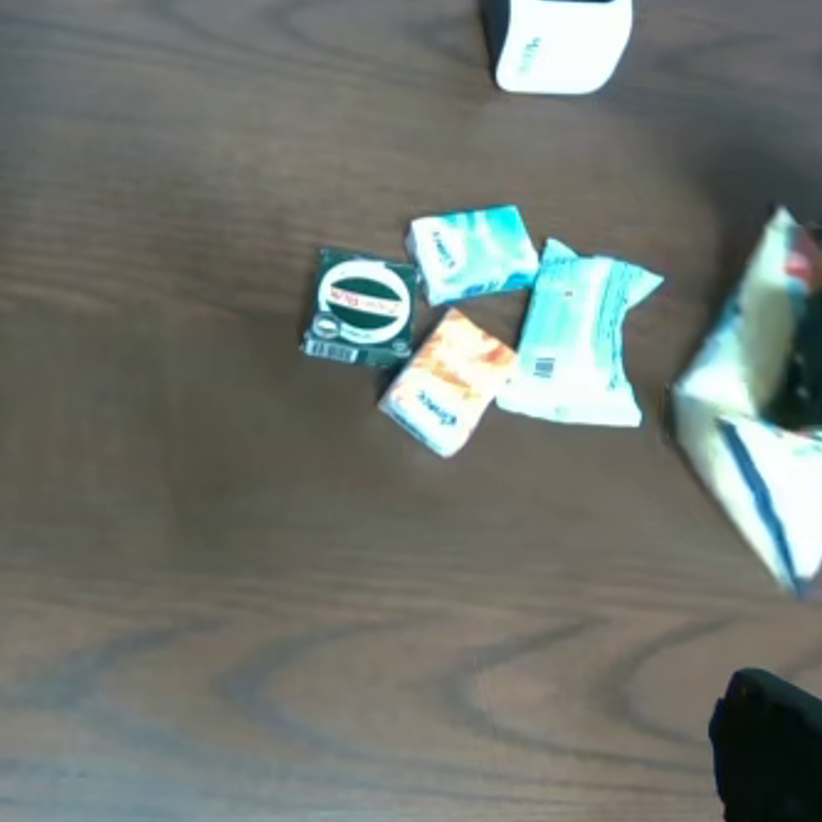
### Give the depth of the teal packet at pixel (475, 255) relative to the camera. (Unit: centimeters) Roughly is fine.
49 centimeters

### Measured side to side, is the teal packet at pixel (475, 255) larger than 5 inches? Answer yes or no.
no

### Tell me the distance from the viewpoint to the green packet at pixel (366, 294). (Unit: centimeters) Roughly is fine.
48 centimeters

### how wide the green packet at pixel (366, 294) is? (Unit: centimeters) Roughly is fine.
6 centimeters

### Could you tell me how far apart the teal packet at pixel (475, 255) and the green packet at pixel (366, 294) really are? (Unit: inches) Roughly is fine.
3 inches

